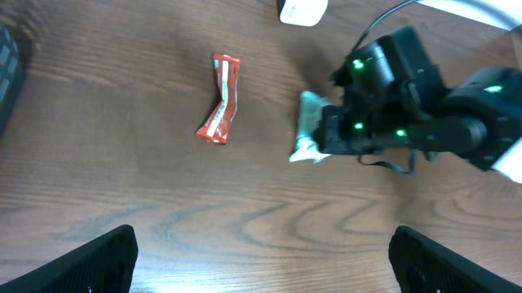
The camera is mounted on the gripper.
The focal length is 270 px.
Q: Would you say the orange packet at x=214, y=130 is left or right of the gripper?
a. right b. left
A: b
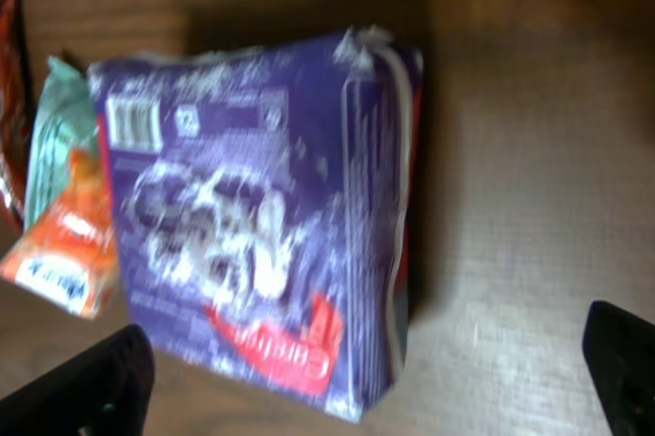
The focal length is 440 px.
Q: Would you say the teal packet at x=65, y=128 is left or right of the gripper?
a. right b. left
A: b
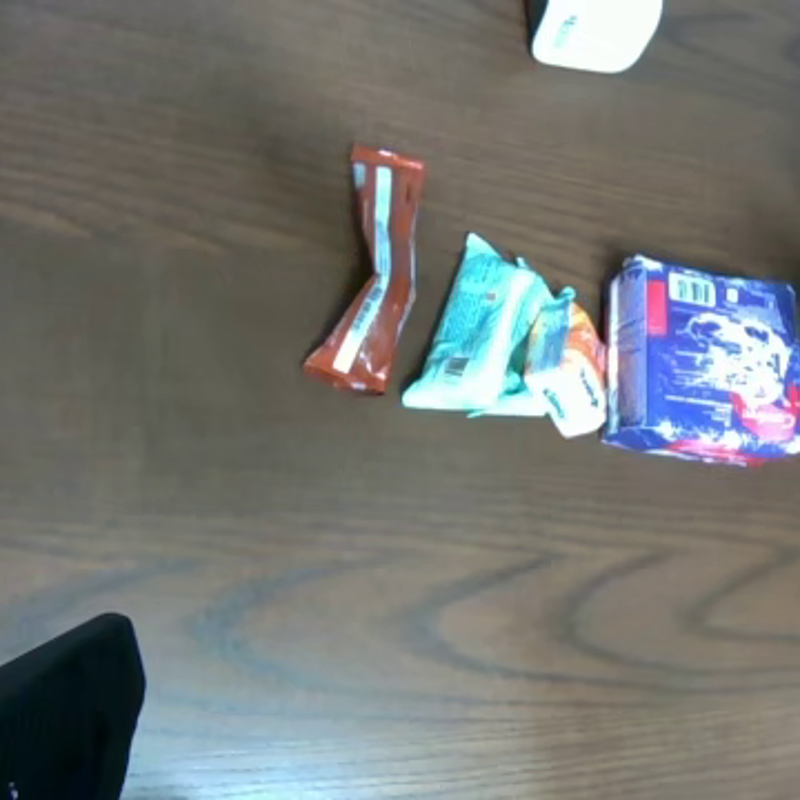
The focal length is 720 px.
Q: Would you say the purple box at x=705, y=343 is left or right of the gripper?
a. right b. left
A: a
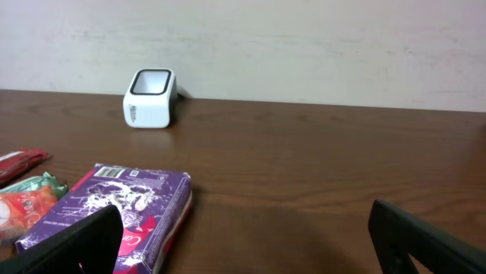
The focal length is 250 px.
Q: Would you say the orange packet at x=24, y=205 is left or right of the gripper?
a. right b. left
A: b
